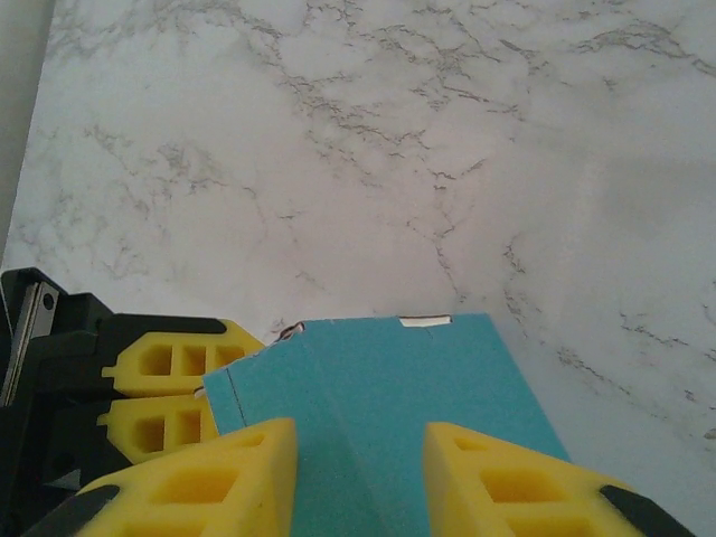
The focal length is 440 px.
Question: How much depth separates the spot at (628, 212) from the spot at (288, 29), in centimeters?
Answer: about 11.8 cm

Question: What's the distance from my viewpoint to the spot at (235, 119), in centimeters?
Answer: about 32.3 cm

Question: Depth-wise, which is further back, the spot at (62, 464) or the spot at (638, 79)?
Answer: the spot at (638, 79)

